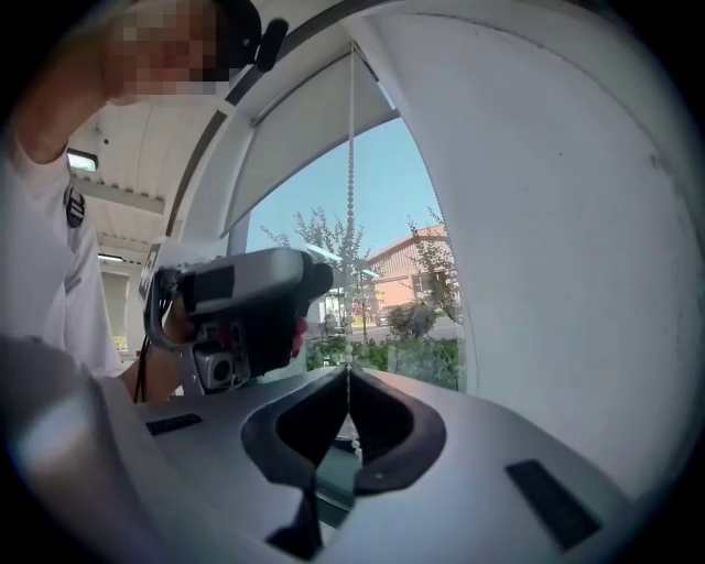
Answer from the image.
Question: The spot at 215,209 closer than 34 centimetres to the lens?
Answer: No.

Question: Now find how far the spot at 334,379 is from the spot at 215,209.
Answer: 87.6 centimetres.

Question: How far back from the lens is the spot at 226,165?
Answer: 63.1 centimetres.

